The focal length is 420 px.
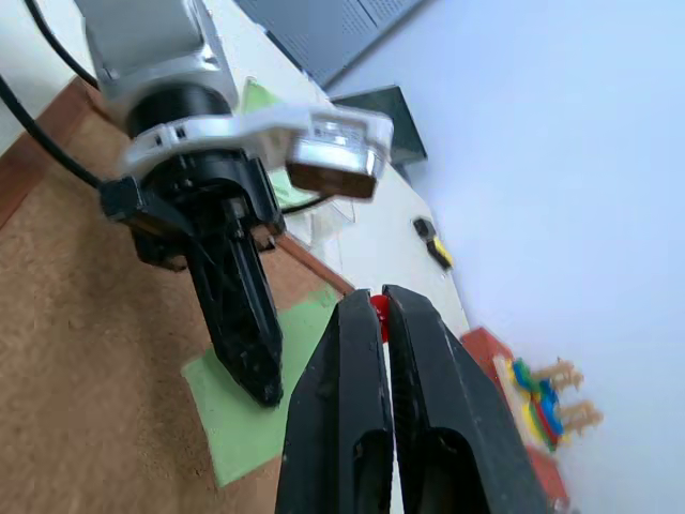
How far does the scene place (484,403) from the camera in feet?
0.206

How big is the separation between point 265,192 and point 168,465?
0.131 meters

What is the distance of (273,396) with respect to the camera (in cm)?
20.1

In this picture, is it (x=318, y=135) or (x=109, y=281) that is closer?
(x=318, y=135)

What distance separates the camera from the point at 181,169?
0.569ft

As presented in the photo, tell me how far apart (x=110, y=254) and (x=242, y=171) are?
93 millimetres

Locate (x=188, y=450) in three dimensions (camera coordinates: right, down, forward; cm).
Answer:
(-7.0, 9.0, 19.9)

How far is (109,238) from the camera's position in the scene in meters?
0.219

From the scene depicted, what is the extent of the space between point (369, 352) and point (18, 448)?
15.4 centimetres

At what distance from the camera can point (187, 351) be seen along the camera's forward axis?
0.218 m

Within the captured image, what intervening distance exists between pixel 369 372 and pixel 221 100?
17.8 centimetres

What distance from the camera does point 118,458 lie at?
175mm

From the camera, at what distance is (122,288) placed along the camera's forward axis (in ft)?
0.697

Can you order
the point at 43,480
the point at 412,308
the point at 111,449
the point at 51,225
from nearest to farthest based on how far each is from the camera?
the point at 412,308
the point at 43,480
the point at 111,449
the point at 51,225

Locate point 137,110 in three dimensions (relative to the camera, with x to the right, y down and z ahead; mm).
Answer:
(-95, -72, 199)

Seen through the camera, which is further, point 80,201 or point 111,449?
point 80,201

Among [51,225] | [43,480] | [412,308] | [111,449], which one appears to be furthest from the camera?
[51,225]

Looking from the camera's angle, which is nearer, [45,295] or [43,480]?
[43,480]

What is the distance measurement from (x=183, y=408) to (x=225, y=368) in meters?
0.027

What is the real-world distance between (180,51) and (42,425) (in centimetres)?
16.4

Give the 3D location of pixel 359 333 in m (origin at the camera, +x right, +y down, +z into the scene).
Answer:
(0.004, 0.013, 0.075)

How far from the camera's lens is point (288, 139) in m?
0.182

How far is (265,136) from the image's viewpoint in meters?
0.177
